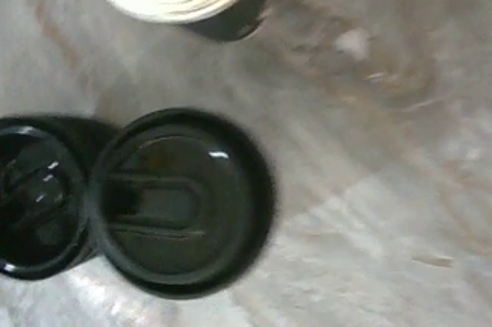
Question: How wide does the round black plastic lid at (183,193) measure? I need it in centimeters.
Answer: 8.2 centimeters

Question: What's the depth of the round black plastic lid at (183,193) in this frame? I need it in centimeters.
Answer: 26.1 centimeters

